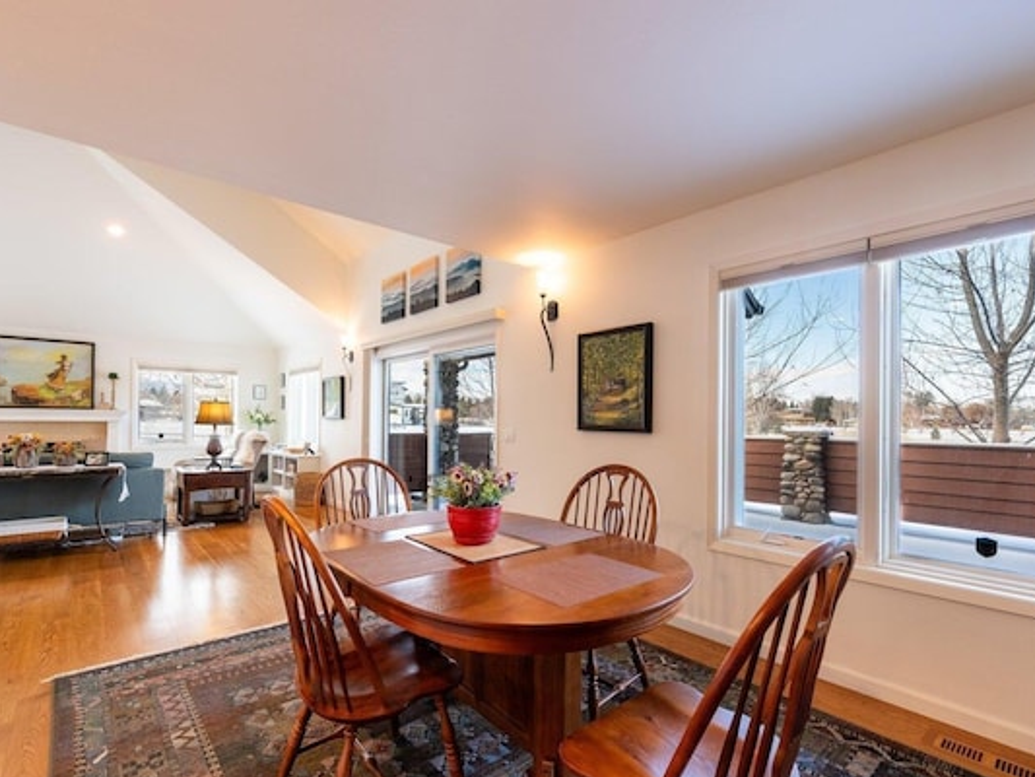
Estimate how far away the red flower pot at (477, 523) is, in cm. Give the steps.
Edge pixels: (447, 520), (499, 520)
Actual size ≈ 19.4 cm
Size in the image = 499 - 447 = 52 px
Focal length ≈ 520 px
Distance from the camera = focal length · actual size / size in the image = 520 · 19.4 / 52 = 194.0 cm
